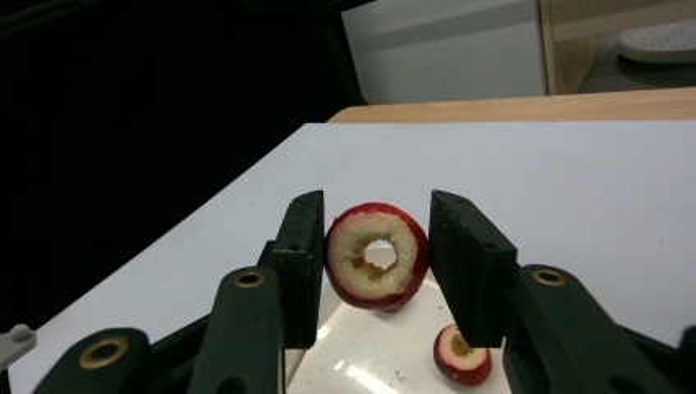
Seen from the camera, the point at (x=644, y=51) lies at a depth of 1431 millimetres.
From the camera's viewpoint, the farther of the point at (x=476, y=194) and the point at (x=294, y=304) is the point at (x=476, y=194).
The point at (x=425, y=320) has a depth from the camera of 231 millimetres.
The point at (x=649, y=294) has a depth from the camera of 194 millimetres.
Of the point at (x=488, y=317) and the point at (x=414, y=135), the camera is farther from the point at (x=414, y=135).
